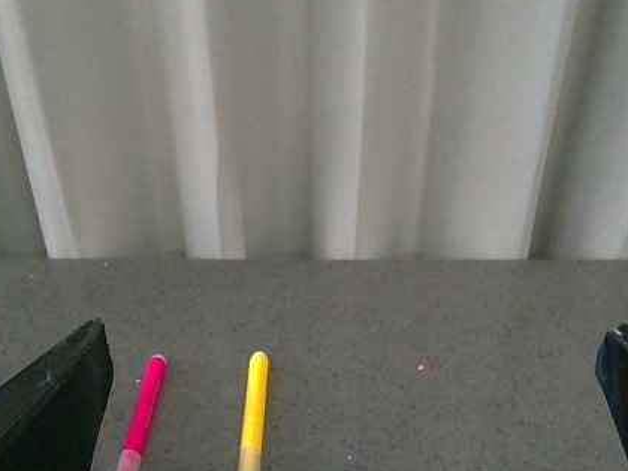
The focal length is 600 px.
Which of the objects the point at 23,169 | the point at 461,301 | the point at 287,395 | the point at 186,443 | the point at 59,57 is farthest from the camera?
the point at 23,169

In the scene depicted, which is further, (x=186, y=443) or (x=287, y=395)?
(x=287, y=395)

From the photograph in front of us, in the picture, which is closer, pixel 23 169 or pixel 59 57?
pixel 59 57

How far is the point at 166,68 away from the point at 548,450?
456 millimetres

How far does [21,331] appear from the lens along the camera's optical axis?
0.547 metres

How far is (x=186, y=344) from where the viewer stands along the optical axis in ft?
1.755

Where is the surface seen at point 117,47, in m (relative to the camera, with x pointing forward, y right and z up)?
(0.568, -0.193, 0.184)

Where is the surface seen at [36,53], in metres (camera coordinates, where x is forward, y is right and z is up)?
(0.518, -0.249, 0.164)

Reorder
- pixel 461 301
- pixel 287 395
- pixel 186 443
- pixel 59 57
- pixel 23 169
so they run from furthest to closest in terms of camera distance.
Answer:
1. pixel 23 169
2. pixel 461 301
3. pixel 59 57
4. pixel 287 395
5. pixel 186 443

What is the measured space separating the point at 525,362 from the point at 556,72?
0.265 metres

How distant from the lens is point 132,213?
26.40 inches

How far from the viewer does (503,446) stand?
0.445 meters

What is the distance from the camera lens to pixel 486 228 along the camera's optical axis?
662 millimetres

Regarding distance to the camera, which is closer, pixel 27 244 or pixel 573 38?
pixel 573 38

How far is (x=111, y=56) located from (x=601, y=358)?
0.562 meters

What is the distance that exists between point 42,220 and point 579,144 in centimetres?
57.9

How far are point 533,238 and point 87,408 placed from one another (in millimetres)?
682

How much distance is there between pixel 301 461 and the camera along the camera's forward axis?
431 millimetres

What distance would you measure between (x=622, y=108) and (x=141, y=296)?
0.516 m

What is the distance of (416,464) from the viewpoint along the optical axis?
431 mm

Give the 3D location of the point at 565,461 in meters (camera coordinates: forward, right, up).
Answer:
(0.434, 0.179, -0.161)

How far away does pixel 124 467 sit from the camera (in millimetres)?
416

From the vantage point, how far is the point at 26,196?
665 mm
